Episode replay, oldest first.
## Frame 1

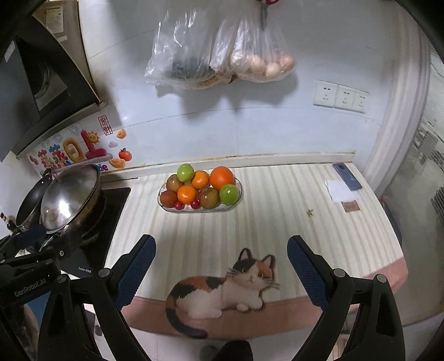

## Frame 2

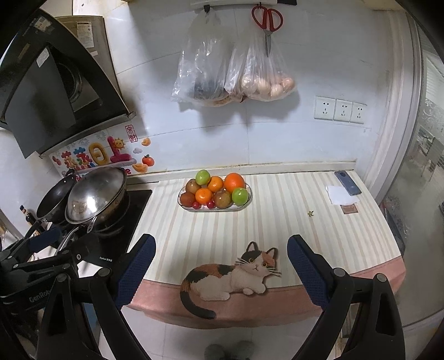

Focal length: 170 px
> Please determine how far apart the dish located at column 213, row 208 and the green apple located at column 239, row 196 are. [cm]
10.7 cm
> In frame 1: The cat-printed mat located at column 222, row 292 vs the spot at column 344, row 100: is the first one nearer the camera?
yes
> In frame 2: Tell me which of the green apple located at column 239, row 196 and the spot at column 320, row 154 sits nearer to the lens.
the green apple located at column 239, row 196
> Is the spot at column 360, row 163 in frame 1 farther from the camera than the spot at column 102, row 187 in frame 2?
yes
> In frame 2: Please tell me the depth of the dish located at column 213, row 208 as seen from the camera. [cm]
60.4 cm
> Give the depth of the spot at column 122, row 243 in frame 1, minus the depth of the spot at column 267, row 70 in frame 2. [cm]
7.1 cm
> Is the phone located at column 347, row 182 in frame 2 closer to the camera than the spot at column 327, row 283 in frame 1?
no
